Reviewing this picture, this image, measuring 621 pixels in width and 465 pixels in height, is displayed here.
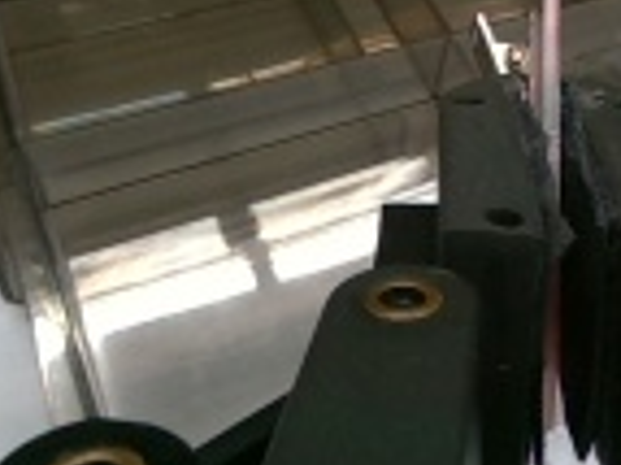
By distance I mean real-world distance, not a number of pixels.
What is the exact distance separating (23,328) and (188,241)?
34 millimetres

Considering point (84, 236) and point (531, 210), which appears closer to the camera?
point (531, 210)

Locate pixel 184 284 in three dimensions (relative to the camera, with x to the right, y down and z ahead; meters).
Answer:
(-0.024, 0.010, 0.194)

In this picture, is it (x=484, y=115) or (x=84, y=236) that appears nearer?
(x=484, y=115)

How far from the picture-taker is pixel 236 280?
0.194 m

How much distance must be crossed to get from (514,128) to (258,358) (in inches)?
3.86

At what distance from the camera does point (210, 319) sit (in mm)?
189

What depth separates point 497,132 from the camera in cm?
9.6

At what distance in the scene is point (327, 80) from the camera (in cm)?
17.1

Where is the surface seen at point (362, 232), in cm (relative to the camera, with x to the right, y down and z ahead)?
(1.2, 0.0, 20.0)

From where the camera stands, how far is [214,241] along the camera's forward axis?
0.198 metres

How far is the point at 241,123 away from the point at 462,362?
11.0 cm

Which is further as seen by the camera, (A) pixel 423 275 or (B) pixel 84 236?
(B) pixel 84 236

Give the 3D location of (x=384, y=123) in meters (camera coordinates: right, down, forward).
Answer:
(0.016, -0.023, 0.198)

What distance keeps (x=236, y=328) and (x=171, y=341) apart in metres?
0.012

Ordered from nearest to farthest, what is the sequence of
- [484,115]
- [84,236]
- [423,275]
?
[423,275], [484,115], [84,236]

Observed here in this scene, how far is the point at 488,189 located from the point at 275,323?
4.19 inches

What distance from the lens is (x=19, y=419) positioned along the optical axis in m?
0.178

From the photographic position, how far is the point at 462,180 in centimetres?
8.8

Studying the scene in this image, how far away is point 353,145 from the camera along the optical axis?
0.658 feet

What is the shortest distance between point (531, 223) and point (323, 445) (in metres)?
0.030

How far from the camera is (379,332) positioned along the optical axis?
0.234 ft

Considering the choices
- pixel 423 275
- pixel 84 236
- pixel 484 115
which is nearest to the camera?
pixel 423 275
